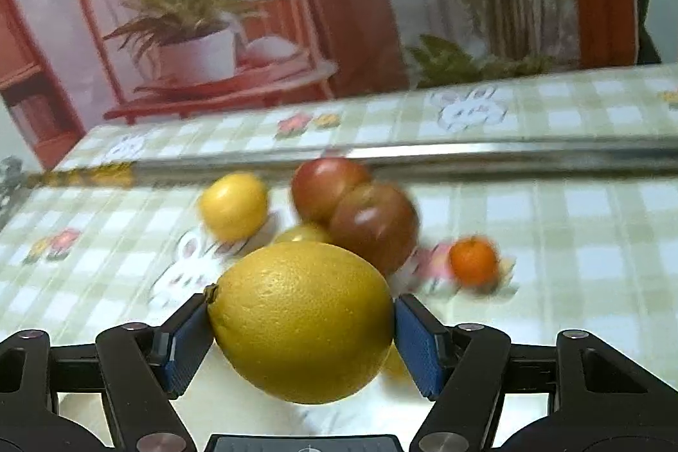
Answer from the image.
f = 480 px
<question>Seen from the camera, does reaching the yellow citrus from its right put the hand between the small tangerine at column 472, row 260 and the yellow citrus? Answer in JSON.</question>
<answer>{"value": "yes"}</answer>
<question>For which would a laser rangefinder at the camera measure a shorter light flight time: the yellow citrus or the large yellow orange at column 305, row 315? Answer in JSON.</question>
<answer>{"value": "the large yellow orange"}</answer>
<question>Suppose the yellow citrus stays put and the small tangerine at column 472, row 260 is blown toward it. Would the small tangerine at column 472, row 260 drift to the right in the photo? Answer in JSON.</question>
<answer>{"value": "no"}</answer>
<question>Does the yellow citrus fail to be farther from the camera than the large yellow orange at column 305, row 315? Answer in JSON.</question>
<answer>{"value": "no"}</answer>
